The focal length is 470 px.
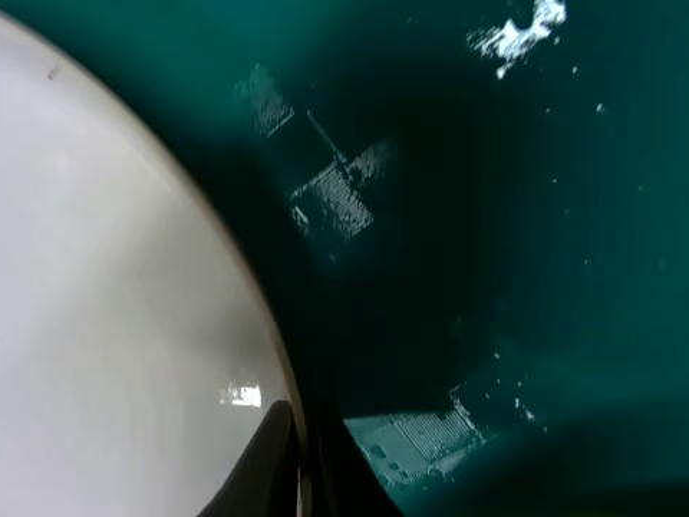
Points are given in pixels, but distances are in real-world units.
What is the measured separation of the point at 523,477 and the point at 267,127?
9.1 centimetres

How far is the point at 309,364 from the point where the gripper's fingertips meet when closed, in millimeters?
14

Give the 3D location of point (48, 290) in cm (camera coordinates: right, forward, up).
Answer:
(-7.1, 10.4, -0.8)

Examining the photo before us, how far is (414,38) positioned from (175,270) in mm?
66

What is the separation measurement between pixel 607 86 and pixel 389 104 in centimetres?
3.6

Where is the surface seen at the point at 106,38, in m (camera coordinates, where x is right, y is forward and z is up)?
(-0.048, 0.089, 0.045)

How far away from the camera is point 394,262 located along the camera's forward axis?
0.094 metres

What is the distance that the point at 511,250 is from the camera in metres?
0.090

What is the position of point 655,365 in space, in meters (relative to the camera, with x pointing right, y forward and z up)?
(0.058, 0.092, -0.020)

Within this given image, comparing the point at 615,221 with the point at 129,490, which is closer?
the point at 615,221

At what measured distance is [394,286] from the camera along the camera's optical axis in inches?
3.76

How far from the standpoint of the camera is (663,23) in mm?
78

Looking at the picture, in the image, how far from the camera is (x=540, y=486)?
103mm

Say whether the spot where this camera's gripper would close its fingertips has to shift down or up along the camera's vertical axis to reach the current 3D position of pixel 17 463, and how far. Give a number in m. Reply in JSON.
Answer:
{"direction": "down", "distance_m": 0.022}

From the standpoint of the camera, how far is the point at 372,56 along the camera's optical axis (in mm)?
84

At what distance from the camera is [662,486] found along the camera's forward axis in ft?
0.326

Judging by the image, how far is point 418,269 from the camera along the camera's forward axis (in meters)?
0.094

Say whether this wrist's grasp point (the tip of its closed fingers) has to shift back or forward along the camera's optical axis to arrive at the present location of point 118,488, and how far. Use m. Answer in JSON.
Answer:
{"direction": "forward", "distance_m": 0.023}

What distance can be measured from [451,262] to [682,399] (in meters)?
0.050

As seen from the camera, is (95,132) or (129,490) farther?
(129,490)

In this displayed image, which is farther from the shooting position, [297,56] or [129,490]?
[129,490]

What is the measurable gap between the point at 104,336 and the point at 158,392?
0.061 feet

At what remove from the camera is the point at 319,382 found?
104 millimetres

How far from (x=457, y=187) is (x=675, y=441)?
0.066m

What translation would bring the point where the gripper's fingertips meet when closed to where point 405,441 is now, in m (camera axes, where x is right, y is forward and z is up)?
(0.022, 0.011, -0.006)
